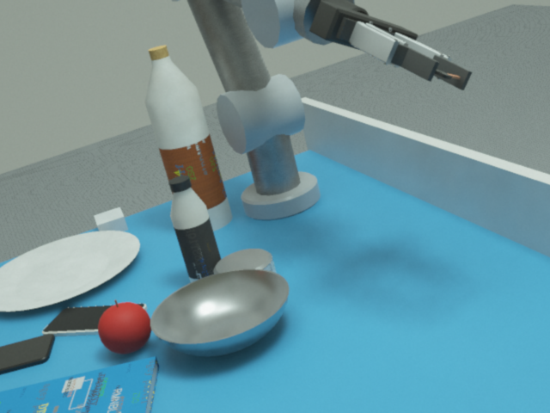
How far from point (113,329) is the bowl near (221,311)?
I'd say 0.14 meters.
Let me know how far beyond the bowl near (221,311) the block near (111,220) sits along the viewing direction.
by 0.38 meters
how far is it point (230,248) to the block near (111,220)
About 0.28 meters, straight-line.
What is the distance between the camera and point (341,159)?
About 1.50 meters.
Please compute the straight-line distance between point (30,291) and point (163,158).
They're about 0.30 meters apart.
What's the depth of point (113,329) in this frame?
1.00 meters from the camera.
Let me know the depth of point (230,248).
Somewhere near 1.27 meters.
